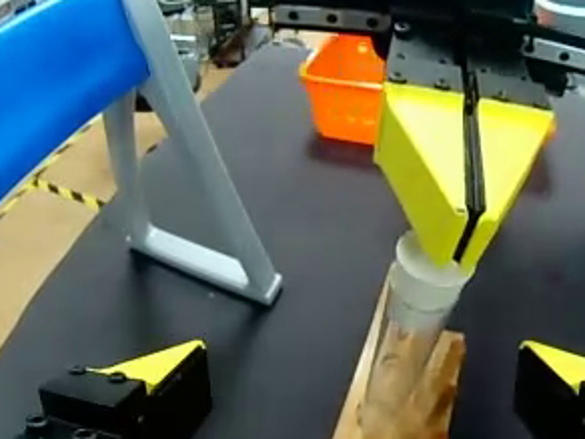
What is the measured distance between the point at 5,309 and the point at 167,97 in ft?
5.06

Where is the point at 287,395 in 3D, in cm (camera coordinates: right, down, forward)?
(-0.7, 13.1, 29.9)

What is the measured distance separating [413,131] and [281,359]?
0.26 m

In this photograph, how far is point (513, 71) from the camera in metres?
0.12

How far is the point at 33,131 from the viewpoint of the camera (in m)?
0.17

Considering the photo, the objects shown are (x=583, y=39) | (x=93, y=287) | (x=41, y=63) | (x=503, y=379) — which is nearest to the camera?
(x=583, y=39)

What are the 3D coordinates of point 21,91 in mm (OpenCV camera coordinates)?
(-130, -56, 164)

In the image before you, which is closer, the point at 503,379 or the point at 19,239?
the point at 503,379

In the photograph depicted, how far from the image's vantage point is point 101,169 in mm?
1835

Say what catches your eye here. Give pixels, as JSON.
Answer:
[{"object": "tube", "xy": [413, 319]}]

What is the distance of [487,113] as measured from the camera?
0.10m

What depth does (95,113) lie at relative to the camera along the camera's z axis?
0.670 feet

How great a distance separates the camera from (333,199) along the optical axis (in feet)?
1.44

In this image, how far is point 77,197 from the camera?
5.511 ft

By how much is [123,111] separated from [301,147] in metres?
0.26

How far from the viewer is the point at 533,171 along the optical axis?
0.45 meters

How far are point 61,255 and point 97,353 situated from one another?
53.90 inches
